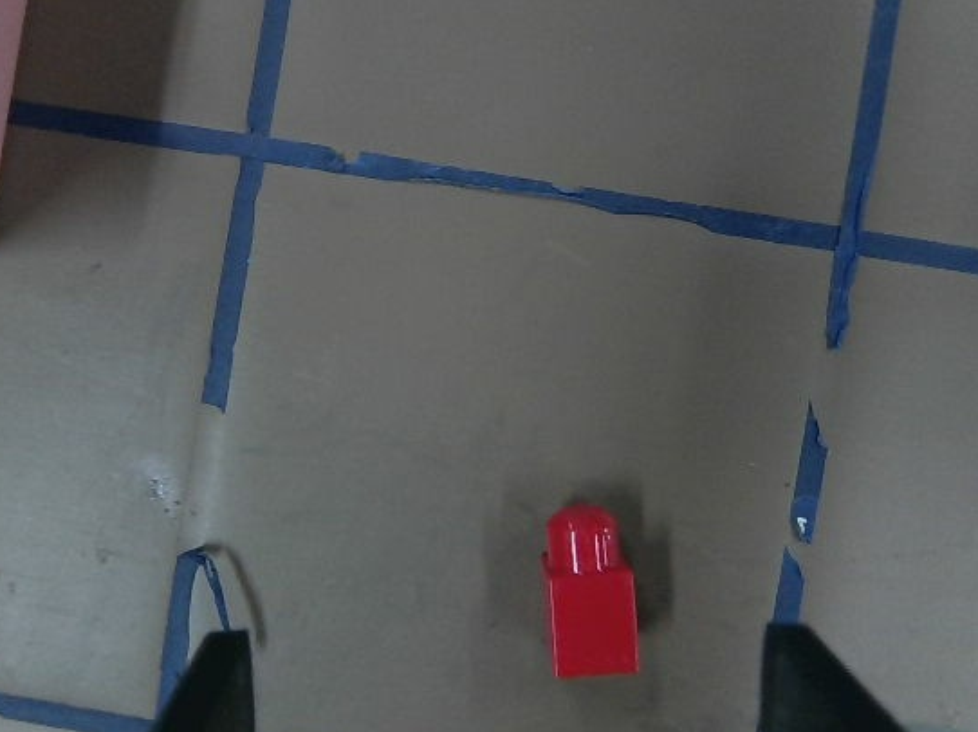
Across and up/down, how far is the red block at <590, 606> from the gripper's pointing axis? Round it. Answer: right: 4 centimetres, down: 5 centimetres
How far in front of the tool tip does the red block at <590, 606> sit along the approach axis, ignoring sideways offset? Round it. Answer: ~14 centimetres
